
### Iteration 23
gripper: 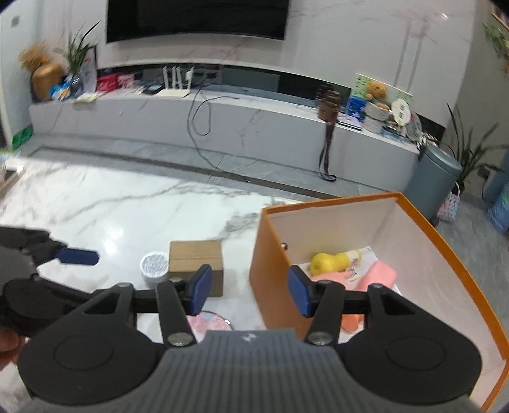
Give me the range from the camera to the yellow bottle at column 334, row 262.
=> about 29.0 centimeters
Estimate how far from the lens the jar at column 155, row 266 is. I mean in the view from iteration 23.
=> about 25.9 centimeters
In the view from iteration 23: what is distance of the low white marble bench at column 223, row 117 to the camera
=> about 121.7 centimeters

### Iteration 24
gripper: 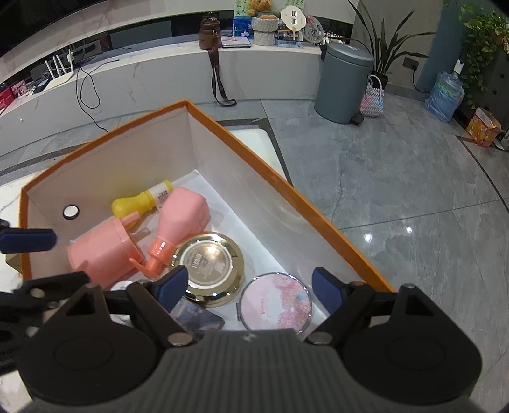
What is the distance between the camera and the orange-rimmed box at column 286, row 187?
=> about 17.8 centimeters

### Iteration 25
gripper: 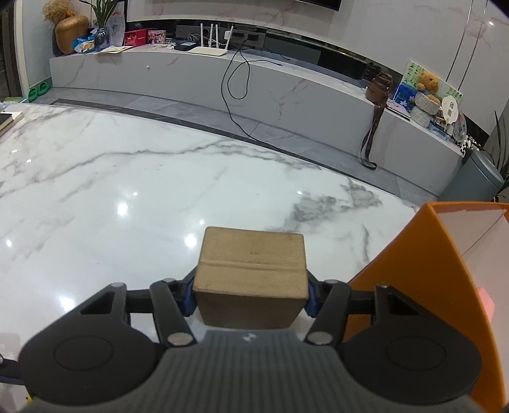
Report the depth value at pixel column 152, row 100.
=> about 122.2 centimeters

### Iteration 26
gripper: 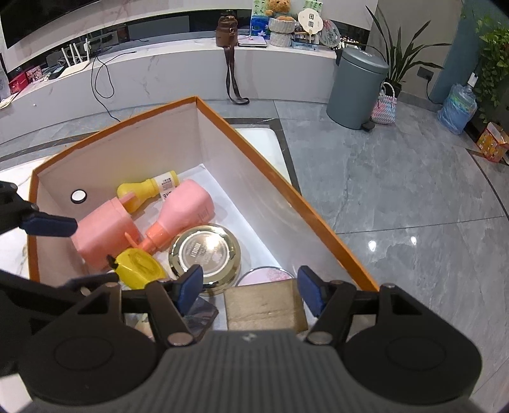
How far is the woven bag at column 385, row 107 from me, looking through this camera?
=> about 110.7 centimeters
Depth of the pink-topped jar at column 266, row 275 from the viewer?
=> about 25.0 centimeters
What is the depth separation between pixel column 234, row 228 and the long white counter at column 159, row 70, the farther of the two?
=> about 71.2 centimeters
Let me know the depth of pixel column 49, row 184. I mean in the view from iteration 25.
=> about 20.5 centimeters
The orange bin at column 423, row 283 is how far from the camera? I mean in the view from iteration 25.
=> about 9.0 centimeters
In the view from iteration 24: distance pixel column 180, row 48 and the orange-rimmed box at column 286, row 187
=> about 124.4 centimeters
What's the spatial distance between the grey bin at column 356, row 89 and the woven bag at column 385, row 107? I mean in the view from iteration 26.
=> about 30.6 centimeters
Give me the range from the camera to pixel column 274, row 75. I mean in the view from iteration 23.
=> about 129.0 centimeters
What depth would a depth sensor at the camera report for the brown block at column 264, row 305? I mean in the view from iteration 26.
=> about 16.6 centimeters
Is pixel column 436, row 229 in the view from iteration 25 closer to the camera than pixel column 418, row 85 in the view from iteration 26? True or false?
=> true
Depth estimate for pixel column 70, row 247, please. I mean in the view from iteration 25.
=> about 16.6 centimeters
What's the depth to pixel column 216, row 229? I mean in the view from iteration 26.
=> about 25.2 centimeters
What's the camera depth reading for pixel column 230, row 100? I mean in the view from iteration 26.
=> about 119.2 centimeters
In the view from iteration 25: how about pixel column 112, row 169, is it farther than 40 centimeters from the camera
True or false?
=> false
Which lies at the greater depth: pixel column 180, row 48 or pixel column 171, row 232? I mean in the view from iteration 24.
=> pixel column 180, row 48
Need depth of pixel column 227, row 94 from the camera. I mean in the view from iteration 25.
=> about 112.3 centimeters
